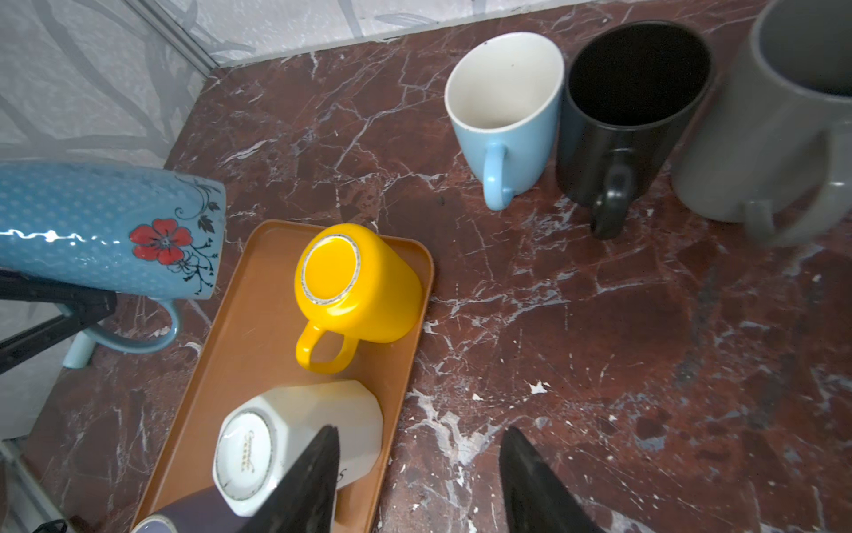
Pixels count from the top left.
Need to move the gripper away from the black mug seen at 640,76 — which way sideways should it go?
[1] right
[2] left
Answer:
[2]
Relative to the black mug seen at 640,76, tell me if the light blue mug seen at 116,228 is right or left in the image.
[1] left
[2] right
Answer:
[1]
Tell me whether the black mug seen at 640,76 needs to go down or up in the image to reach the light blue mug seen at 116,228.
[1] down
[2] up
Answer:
[1]
